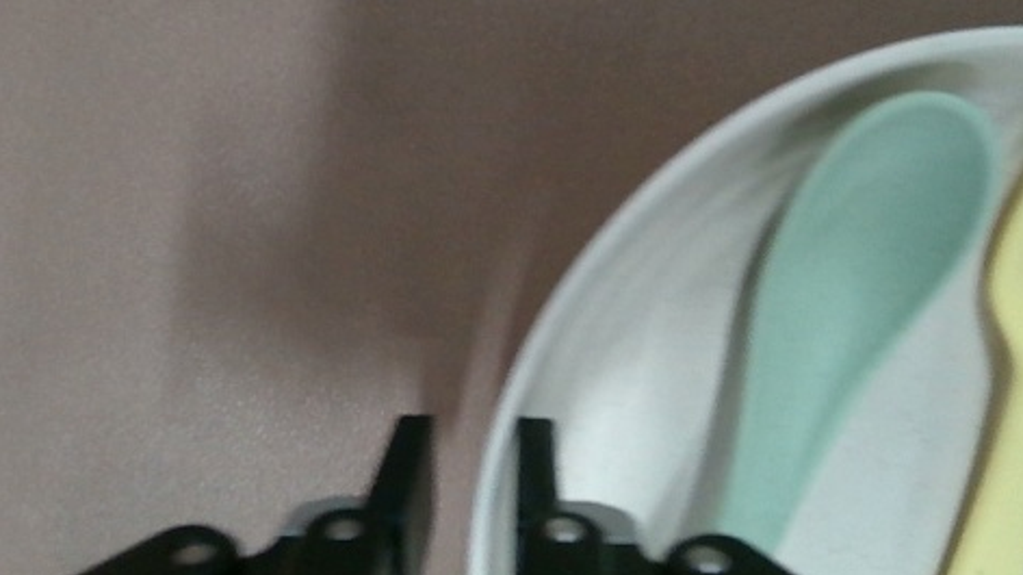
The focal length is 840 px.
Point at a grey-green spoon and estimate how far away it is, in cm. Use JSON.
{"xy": [889, 209], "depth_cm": 15.6}
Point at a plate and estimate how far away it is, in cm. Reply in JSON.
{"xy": [629, 356], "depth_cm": 16.0}
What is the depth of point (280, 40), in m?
0.159
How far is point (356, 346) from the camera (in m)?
0.168
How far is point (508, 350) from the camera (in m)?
0.171
